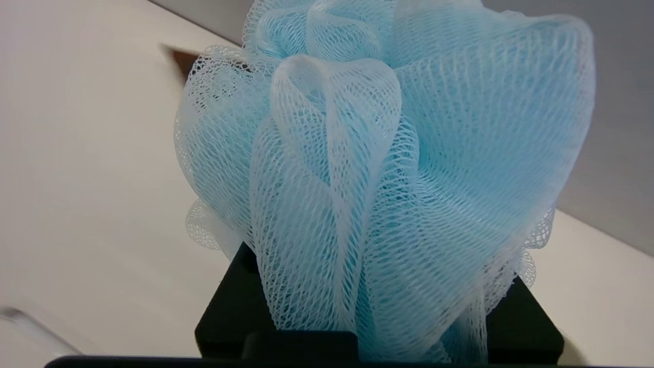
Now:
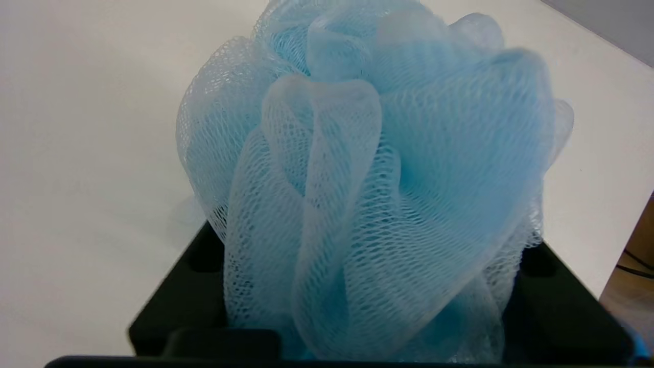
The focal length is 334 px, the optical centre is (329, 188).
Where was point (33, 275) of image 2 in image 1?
out of view
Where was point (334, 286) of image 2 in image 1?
moved
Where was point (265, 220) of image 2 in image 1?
moved
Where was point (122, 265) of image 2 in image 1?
out of view
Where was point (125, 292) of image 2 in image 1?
out of view
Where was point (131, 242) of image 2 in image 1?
out of view
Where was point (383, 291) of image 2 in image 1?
moved
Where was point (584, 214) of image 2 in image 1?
out of view
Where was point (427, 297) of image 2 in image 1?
moved
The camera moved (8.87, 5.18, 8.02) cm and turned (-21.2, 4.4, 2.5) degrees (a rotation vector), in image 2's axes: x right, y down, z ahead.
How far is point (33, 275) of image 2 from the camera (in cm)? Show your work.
Same point in image 1: out of view, so can't triangulate
Depth by eye ≈ 20.5 cm
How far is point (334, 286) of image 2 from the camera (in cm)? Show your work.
Same point in image 1: it moved, so can't triangulate
Depth by eye ≈ 7.3 cm
